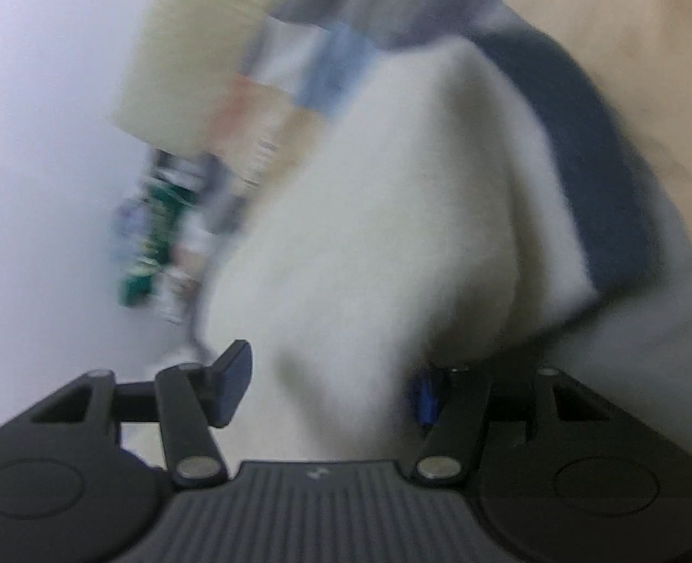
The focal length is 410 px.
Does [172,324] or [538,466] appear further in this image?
[172,324]

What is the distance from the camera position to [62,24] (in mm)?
954

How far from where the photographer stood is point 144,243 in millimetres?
1294

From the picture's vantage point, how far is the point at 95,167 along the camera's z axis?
142.7 cm

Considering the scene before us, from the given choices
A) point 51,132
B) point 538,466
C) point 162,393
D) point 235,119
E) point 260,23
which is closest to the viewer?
point 538,466

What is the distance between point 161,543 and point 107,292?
63.36 inches

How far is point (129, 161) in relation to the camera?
1427 mm

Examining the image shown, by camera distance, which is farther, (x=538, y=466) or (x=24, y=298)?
(x=24, y=298)

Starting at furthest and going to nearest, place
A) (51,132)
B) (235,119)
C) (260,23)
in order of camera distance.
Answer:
(51,132), (235,119), (260,23)

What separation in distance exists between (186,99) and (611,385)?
4.367 feet

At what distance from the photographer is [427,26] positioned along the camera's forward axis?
39.3 centimetres

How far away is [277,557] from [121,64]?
5.005 feet

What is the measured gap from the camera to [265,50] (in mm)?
730

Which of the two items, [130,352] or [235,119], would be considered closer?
[235,119]

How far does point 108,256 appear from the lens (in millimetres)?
1472

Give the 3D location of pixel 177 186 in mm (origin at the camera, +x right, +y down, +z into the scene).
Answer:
(-636, -356, 1429)

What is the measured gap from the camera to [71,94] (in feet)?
3.83

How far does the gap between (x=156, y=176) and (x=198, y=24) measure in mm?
650

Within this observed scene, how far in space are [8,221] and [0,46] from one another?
72.9cm

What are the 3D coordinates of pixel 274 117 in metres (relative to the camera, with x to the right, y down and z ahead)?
(-0.130, -0.302, 0.706)

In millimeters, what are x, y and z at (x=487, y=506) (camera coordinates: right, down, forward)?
(20, 32, 49)

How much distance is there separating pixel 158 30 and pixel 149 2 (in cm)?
9.8

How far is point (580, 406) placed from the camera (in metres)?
0.07
